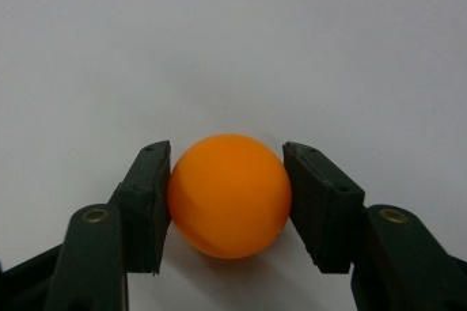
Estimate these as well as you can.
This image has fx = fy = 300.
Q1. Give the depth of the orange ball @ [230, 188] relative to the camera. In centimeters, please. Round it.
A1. 7 centimeters

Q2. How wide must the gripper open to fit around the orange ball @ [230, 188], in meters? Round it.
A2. 0.03 meters

